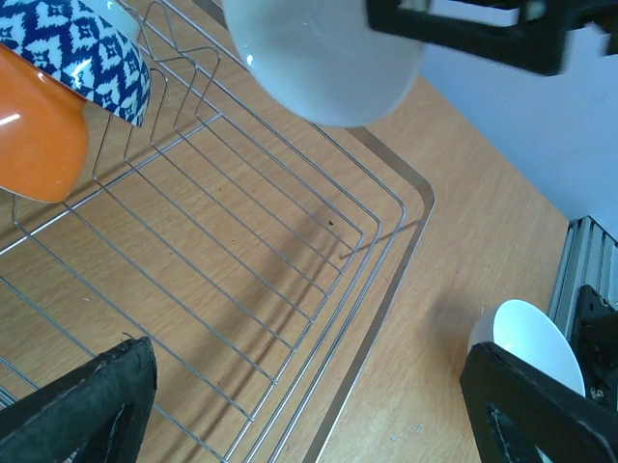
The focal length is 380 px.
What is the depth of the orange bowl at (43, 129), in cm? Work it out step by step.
Real size: about 6.9 cm
Edges: (43, 73), (43, 201)
Size in pixels = 201 - 73 = 128 px
Distance = focal length * real size / size in pixels = 380 * 6.9 / 128 = 20.5 cm
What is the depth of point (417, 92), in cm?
66.8
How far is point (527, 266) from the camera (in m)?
0.547
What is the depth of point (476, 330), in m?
0.372
